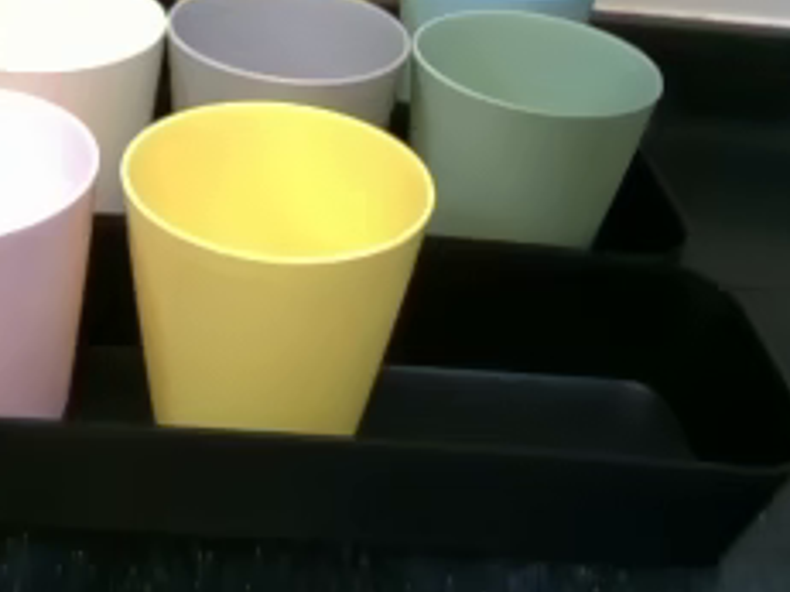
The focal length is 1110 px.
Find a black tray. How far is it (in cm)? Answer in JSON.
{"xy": [603, 408], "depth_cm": 35.1}
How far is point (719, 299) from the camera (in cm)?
33.1
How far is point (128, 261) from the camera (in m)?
0.344
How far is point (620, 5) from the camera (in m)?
0.558
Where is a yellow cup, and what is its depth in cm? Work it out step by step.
Pixel: (275, 193)
Edges: (278, 104), (278, 429)
Span in the image = 429 - 104 = 325 px
Actual span ≈ 9.1 cm
Distance = focal length × actual span / span in the image = 1110 × 9.1 / 325 = 31.1 cm
